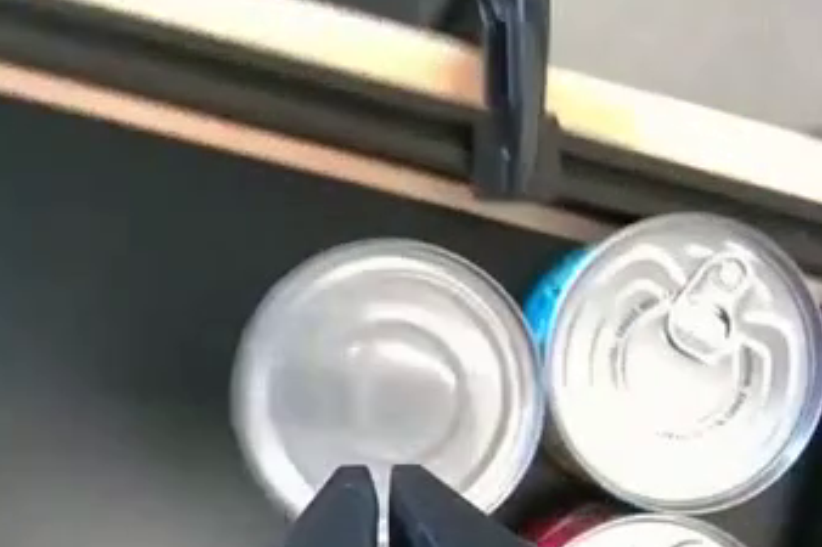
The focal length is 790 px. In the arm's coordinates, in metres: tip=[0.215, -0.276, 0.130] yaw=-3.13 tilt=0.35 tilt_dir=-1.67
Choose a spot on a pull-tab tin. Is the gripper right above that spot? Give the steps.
Pull-tab tin: pixel (689, 361)
Spot straight below the gripper: (338, 431)
Offset right in the picture ≈ 0.101 m
Offset up in the picture ≈ 0.023 m
Picture right, in the arm's axes = (cos(yaw), sin(yaw)) = (cos(-3.13), sin(-3.13)) = (-1.000, -0.012)
Picture up, in the arm's axes = (-sin(yaw), cos(yaw)) = (0.012, -1.000)
Move = offset right · picture right + offset up · picture up = 0.101 · (-1.000, -0.012) + 0.023 · (0.012, -1.000) = (-0.101, -0.024) m
Goal = tip + move = (0.215, -0.276) + (-0.101, -0.024) = (0.114, -0.300) m
Distance to move = √((-0.101)² + (-0.024)²) = 0.104 m
Lined up (within 0.02 m)? 0.104 ≥ 0.02, so no
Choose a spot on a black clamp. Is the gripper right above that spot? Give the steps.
Black clamp: pixel (511, 61)
Spot straight below the gripper: (338, 431)
Offset right in the picture ≈ 0.047 m
Offset up in the picture ≈ 0.108 m
Picture right, in the arm's axes = (cos(yaw), sin(yaw)) = (cos(-3.13), sin(-3.13)) = (-1.000, -0.012)
Picture up, in the arm's axes = (-sin(yaw), cos(yaw)) = (0.012, -1.000)
Move = offset right · picture right + offset up · picture up = 0.047 · (-1.000, -0.012) + 0.108 · (0.012, -1.000) = (-0.046, -0.109) m
Goal = tip + move = (0.215, -0.276) + (-0.046, -0.109) = (0.169, -0.385) m
Distance to move = √((-0.046)² + (-0.109)²) = 0.118 m
Lined up (within 0.02 m)? 0.118 ≥ 0.02, so no
